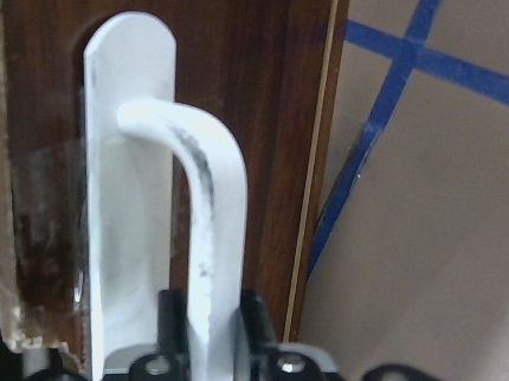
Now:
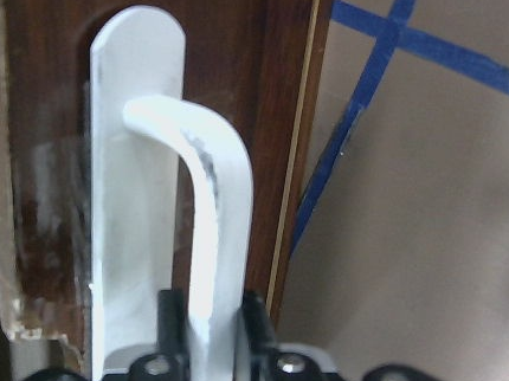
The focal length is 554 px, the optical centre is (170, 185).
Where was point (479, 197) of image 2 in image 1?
[504, 218]
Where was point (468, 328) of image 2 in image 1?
[494, 353]
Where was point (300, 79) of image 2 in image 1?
[315, 101]
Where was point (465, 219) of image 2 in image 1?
[490, 241]
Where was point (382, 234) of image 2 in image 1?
[402, 258]
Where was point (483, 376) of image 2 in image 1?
out of view
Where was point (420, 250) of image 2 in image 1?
[442, 273]
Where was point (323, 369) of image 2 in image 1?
on the gripper
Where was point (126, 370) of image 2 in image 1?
on the gripper
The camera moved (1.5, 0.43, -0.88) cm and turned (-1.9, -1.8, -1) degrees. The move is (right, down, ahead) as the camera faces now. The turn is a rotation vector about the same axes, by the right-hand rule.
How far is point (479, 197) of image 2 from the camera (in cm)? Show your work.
In image 1: (504, 218)
Lens distortion: small
Without the rotation = (504, 218) rotated by (1.9, 1.8, 1) degrees = (527, 206)
Shift in x = 527 - 479 = 48 px
Pixels from centre = 527 - 170 = 357 px
Depth = (focal length * move right - pixels from centre * move ahead) / shift = (554 * 1.5 - 357 * (-0.88)) / 48 = (831 - (-314.16)) / 48 = 1145.16 / 48 = 23.9 cm
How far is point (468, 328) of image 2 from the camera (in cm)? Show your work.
In image 1: (494, 353)
Lens distortion: small
Without the rotation = (494, 353) rotated by (1.9, 1.8, 1) degrees = (512, 342)
Shift in x = 512 - 468 = 44 px
Pixels from centre = 512 - 170 = 342 px
Depth = (focal length * move right - pixels from centre * move ahead) / shift = (554 * 1.5 - 342 * (-0.88)) / 44 = (831 - (-300.96)) / 44 = 1131.96 / 44 = 25.7 cm
